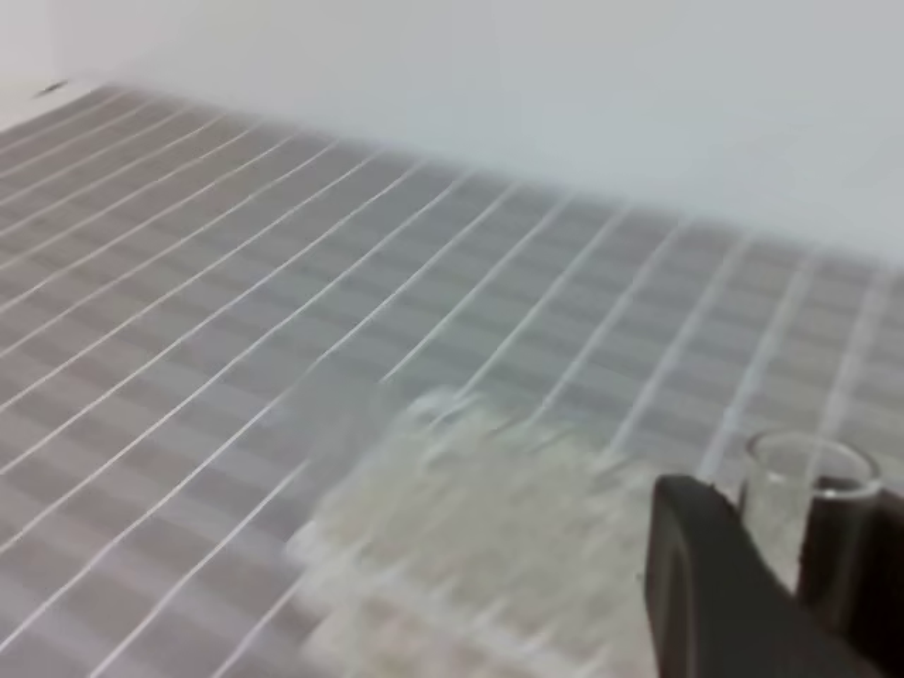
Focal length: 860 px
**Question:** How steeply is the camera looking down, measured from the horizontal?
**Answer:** Approx. 35 degrees

